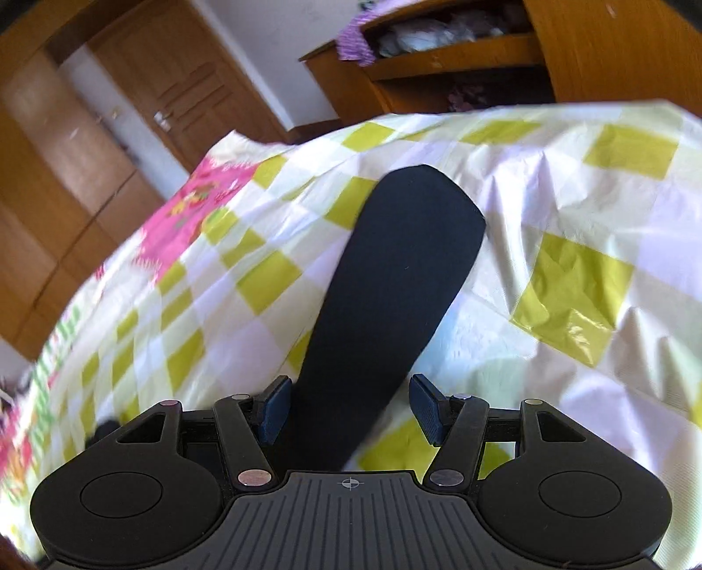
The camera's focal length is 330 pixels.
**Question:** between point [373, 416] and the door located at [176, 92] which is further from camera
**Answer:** door located at [176, 92]

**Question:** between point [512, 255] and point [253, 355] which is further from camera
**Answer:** point [253, 355]

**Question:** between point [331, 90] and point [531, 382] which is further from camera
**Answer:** point [331, 90]

